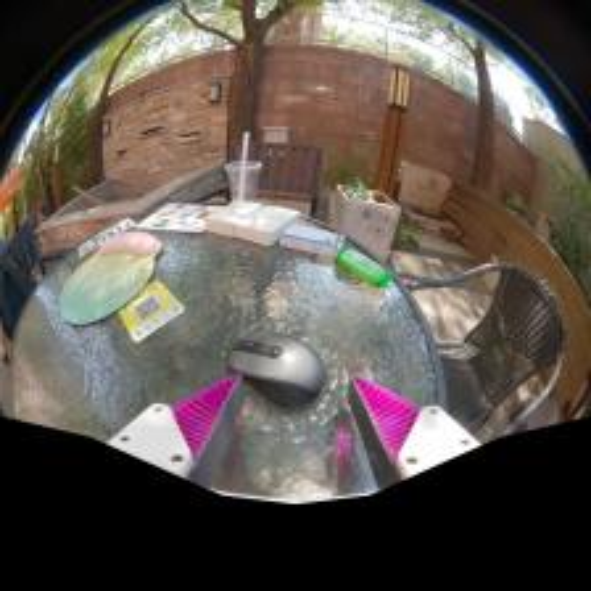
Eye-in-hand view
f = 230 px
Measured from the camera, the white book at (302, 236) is 15.4 inches away.
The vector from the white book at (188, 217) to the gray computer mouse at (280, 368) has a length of 17.5 inches.
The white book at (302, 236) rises 0.8 inches from the table.
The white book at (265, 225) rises 1.1 inches from the table.
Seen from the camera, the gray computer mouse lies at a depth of 7.5 inches.
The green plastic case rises 0.8 inches from the table.
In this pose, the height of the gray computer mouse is 1.2 inches.
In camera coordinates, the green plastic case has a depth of 13.6 inches.
